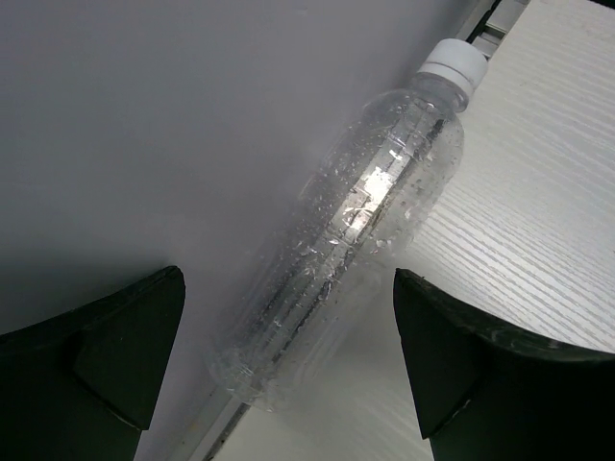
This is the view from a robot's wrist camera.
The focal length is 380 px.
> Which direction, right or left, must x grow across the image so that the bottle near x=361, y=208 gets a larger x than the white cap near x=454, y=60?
Left
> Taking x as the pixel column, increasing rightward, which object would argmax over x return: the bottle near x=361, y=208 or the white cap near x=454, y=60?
The white cap
